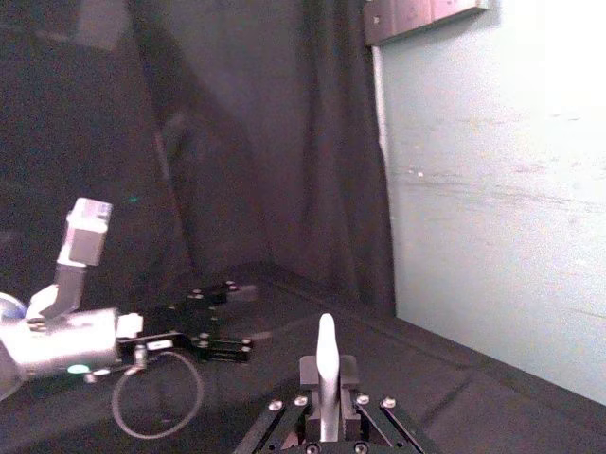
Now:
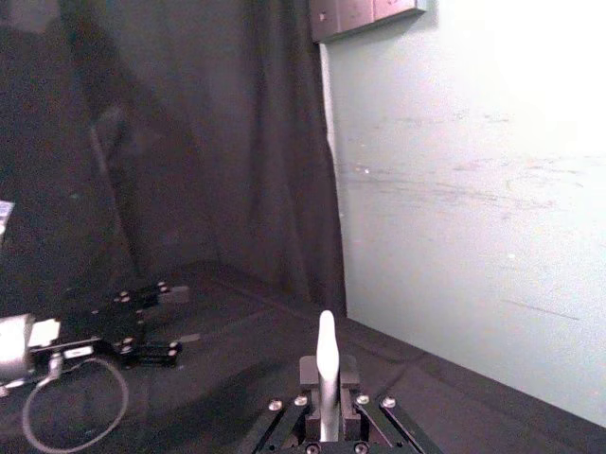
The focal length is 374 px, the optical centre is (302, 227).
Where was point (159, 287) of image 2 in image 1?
[228, 285]
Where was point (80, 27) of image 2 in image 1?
[149, 40]
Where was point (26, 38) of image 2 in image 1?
[103, 53]
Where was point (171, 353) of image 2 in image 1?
[245, 349]
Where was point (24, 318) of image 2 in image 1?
[112, 311]
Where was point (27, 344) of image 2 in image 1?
[116, 335]
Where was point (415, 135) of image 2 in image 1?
[473, 137]
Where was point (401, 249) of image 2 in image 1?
[455, 252]
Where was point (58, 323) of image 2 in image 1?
[141, 317]
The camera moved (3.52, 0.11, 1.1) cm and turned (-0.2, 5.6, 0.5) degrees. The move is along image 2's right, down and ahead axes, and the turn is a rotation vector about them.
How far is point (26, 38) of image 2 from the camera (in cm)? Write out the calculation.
Match in image 1: (103, 53)
Lens distortion: small
Corrected for the turn = (103, 53) rotated by (0.2, -5.6, -0.5) degrees = (51, 43)
Disparity in x = 51 - 26 = 25 px
Pixels from centre = 51 - 302 = -251 px
Depth = (focal length · move right - pixels from centre · move ahead) / disparity = (374 · 3.52 - (-251) · 1.1) / 25 = (1316.48 - (-276.1)) / 25 = 1592.58 / 25 = 63.7 cm
